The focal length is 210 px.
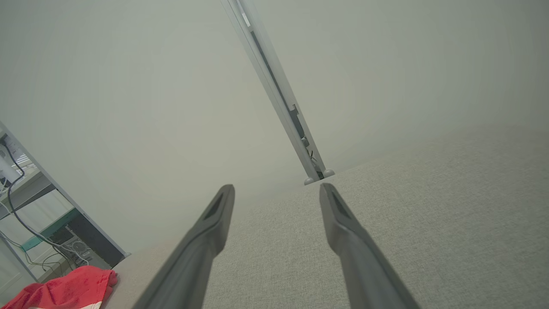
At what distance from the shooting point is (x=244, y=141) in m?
0.737

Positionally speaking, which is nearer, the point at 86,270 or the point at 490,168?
the point at 490,168

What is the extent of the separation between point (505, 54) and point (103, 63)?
1194 millimetres

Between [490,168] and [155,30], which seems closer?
[490,168]

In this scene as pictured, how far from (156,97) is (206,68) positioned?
200mm

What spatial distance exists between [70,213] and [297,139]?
1749 mm

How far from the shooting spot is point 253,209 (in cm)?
50.2

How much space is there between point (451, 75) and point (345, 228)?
762 millimetres

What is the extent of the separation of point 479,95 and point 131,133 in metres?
1.135

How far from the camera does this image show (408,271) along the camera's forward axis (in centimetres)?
20.9

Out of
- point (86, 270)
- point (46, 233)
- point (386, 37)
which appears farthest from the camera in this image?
point (46, 233)

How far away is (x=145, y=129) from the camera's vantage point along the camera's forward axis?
0.744m

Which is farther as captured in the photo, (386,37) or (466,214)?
(386,37)

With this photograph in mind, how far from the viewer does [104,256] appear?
1.572m

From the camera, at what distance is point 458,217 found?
23.4cm

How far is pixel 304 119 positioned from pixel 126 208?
829 millimetres

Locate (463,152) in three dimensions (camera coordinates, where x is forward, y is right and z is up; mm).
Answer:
(329, 305, 32)

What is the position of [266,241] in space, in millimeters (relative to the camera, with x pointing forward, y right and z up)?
(356, -11, -117)

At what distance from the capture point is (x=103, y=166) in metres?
0.820

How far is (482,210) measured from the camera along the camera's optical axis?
8.95 inches

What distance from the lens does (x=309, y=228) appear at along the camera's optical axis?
1.092ft

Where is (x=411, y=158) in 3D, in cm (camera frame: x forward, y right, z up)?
(38.3, 25.3, 2.5)

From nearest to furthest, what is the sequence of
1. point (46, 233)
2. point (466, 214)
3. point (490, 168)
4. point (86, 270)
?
point (466, 214) → point (490, 168) → point (86, 270) → point (46, 233)
